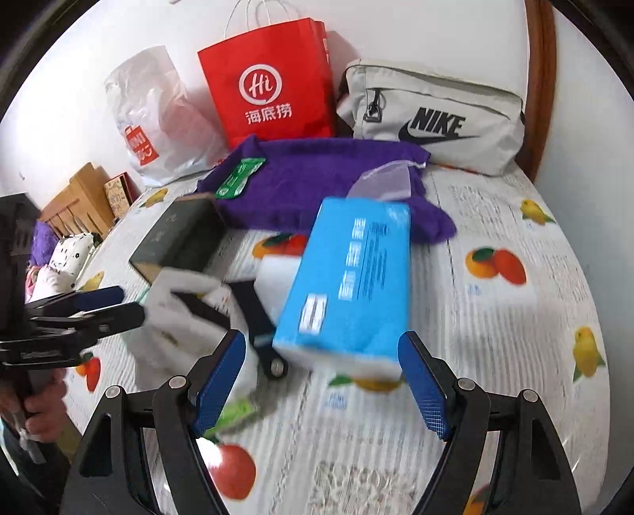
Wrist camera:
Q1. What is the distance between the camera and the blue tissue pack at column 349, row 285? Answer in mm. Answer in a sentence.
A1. From the viewpoint of this photo, the blue tissue pack at column 349, row 285 is 169 mm away.

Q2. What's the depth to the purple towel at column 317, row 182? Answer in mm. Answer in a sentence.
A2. Along the camera's viewing axis, the purple towel at column 317, row 182 is 358 mm out.

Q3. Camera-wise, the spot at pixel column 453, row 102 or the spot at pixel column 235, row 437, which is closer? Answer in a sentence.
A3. Of the spot at pixel column 453, row 102 and the spot at pixel column 235, row 437, the camera is closer to the spot at pixel column 235, row 437.

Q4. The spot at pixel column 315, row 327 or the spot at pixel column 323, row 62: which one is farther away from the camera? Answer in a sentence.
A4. Looking at the spot at pixel column 315, row 327 and the spot at pixel column 323, row 62, the one further back is the spot at pixel column 323, row 62.

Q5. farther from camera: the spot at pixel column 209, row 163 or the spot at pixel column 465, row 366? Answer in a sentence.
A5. Looking at the spot at pixel column 209, row 163 and the spot at pixel column 465, row 366, the one further back is the spot at pixel column 209, row 163.

